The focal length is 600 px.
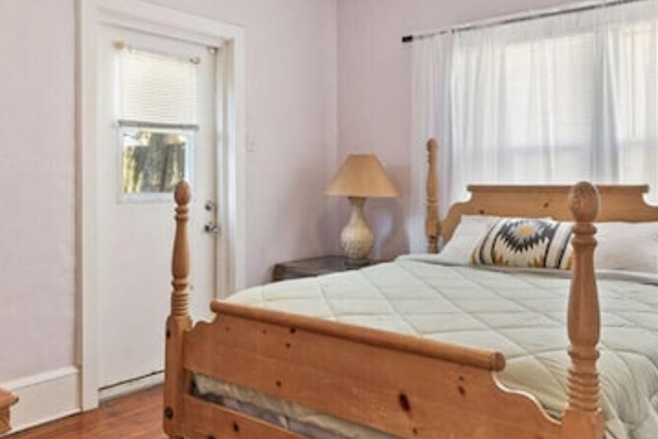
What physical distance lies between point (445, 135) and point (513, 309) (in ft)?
6.10

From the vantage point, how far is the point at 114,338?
10.6ft

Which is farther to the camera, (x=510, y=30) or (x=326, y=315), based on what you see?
(x=510, y=30)

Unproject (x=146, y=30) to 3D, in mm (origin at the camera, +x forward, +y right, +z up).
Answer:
(3216, -1023, 1059)

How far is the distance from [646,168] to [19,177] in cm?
311

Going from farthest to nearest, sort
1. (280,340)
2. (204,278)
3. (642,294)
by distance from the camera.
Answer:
(204,278) → (642,294) → (280,340)

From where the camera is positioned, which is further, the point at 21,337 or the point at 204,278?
the point at 204,278

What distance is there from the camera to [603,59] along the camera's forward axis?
10.7 ft

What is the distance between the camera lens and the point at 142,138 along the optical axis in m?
3.32

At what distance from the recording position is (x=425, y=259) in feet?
10.9

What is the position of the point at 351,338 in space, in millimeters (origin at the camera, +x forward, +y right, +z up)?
(1765, 63, -342)

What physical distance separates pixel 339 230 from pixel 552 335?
272cm

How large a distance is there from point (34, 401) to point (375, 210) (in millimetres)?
2458

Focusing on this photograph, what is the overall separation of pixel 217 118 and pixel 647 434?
2860mm

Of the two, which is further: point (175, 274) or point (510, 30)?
point (510, 30)

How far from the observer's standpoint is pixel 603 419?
4.76 ft

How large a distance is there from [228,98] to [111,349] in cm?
163

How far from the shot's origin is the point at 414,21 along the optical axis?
13.1 feet

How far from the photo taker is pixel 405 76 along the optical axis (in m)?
4.05

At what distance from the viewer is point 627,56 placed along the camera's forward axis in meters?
3.19

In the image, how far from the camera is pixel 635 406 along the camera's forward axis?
1.60 meters

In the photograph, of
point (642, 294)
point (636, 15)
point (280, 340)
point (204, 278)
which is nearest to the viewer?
point (280, 340)

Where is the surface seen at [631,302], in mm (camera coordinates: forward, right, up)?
(2379, 1154, -309)
